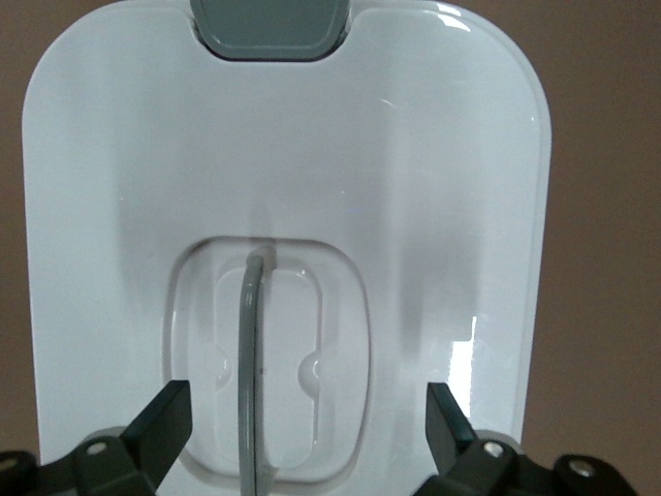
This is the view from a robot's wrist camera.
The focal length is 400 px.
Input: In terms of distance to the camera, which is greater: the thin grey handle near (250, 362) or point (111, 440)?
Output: thin grey handle near (250, 362)
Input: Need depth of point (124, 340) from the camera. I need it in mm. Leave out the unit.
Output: 188
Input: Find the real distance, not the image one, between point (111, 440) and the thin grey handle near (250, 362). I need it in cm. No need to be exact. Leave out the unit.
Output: 7
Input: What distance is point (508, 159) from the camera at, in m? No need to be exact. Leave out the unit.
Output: 0.16
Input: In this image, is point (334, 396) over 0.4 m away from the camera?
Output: no
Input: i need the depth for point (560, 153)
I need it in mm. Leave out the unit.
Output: 168
